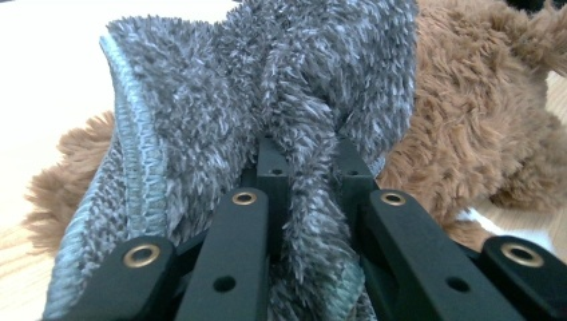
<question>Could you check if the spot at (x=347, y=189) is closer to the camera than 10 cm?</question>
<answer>yes</answer>
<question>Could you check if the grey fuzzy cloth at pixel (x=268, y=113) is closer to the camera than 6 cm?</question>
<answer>no</answer>
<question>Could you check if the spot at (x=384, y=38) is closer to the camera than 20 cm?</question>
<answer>yes</answer>
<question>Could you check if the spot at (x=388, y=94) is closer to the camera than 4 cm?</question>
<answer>no</answer>
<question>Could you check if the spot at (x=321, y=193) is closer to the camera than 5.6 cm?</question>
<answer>no</answer>
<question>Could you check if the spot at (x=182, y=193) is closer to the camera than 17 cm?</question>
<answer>yes</answer>
